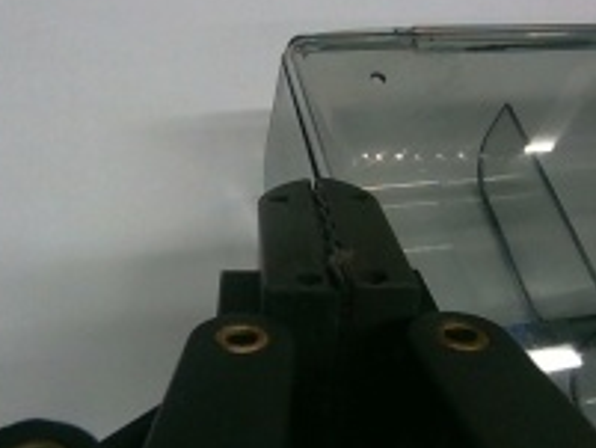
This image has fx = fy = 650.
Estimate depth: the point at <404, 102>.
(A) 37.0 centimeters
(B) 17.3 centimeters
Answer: B
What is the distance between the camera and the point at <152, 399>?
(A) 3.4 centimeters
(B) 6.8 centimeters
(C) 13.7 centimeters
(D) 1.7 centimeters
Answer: C
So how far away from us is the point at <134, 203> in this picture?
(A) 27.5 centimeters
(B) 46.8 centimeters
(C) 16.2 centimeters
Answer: C
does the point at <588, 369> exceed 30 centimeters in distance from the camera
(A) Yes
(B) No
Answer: B
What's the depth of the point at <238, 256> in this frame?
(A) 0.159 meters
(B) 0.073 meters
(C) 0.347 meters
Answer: A
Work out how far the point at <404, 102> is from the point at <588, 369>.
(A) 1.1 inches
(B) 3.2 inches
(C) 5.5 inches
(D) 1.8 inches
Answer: B
